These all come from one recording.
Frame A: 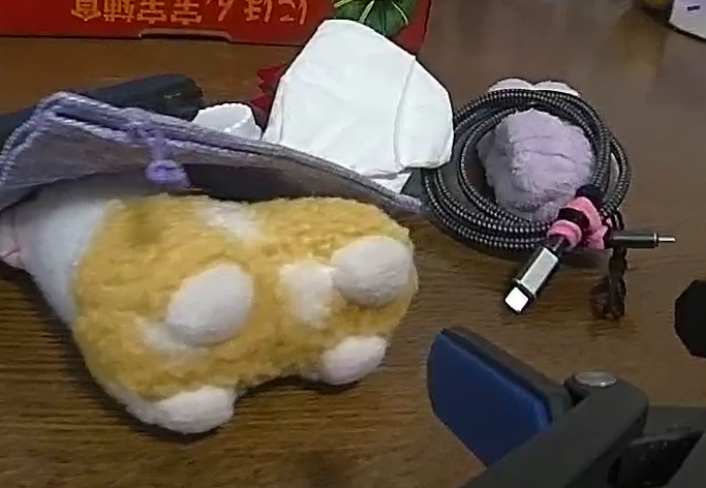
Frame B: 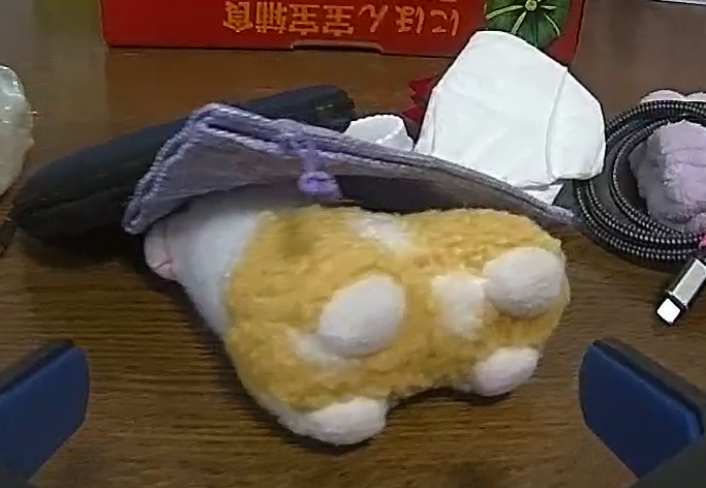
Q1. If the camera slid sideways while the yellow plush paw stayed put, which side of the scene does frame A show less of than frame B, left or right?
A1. left

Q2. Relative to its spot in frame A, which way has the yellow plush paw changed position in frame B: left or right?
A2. right

